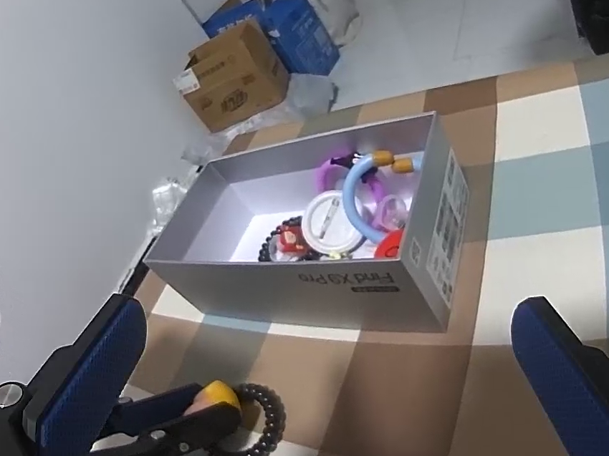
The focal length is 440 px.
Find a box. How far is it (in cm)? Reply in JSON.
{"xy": [273, 292], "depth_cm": 22.5}
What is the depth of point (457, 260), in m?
0.226
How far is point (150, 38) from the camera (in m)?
1.229
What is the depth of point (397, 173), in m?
0.251
